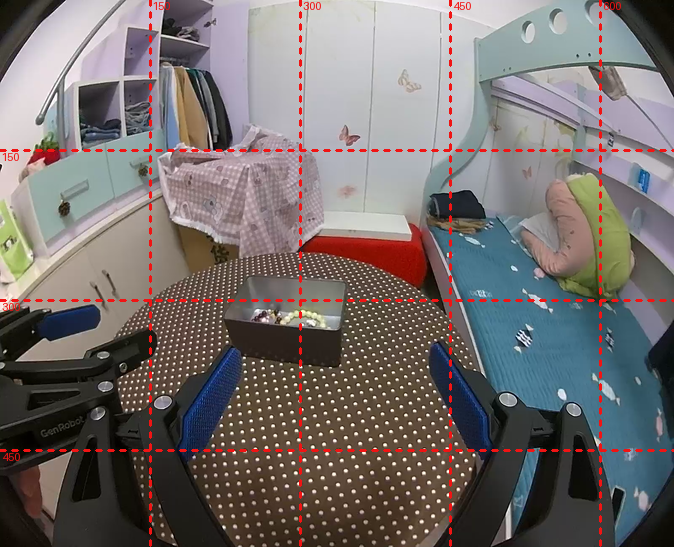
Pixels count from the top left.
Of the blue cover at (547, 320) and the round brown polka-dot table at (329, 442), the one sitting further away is the blue cover.
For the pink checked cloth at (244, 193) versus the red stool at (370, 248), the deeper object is the red stool.
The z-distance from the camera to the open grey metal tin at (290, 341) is 12 inches.
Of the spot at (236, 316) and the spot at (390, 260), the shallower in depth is the spot at (236, 316).
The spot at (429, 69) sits 43 inches from the camera.
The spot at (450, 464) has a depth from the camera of 8 inches.
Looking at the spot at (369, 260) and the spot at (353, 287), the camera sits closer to the spot at (353, 287).
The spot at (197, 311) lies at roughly 16 inches from the camera.
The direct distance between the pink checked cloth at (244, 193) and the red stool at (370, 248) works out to 30 inches.
